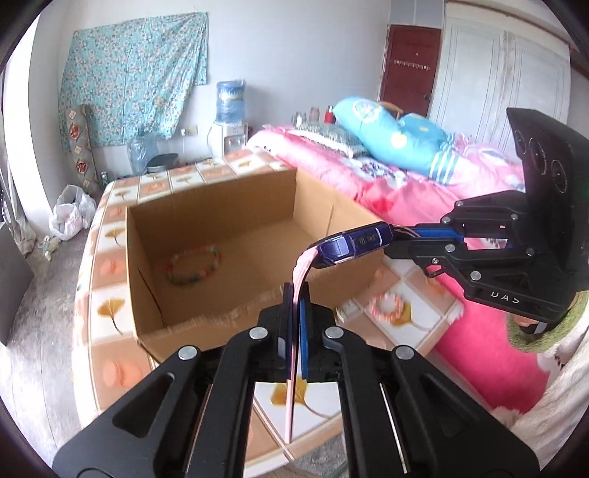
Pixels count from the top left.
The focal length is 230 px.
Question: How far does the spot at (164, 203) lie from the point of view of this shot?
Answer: 0.277 m

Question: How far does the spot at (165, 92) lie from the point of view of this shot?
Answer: 1.388 m

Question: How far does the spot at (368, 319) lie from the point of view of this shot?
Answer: 0.287 m

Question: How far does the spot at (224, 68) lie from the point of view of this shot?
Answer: 1.547 m

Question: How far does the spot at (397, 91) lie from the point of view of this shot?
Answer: 2.387 m

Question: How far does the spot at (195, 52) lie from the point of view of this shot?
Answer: 1.303 m

